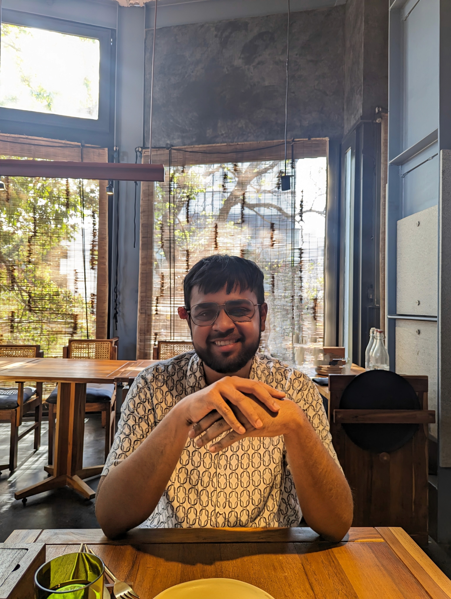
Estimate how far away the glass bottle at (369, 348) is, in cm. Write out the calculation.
Edges: (372, 327), (365, 370)
Real size ≈ 24.8 cm
Size in the image = √((372 − 365)² + (370 − 327)²) = 44 px
Focal length ≈ 420 px
Depth = focal length × real size / size in the image = 420 × 24.8 / 44 = 236.7 cm
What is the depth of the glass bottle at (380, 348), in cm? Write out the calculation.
Edges: (379, 329), (379, 369)
Real size ≈ 20.6 cm
Size in the image = 369 − 329 = 40 px
Depth = focal length × real size / size in the image = 420 × 20.6 / 40 = 216.3 cm
